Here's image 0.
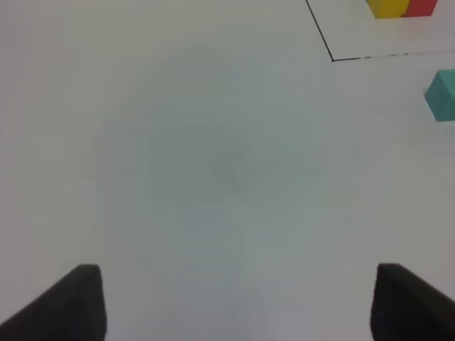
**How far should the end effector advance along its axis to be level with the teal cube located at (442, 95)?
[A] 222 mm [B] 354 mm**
B

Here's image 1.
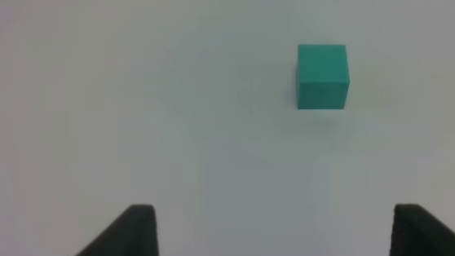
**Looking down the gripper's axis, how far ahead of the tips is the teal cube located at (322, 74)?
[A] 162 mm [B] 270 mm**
B

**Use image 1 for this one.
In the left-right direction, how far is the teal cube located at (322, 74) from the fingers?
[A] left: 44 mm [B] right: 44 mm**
B

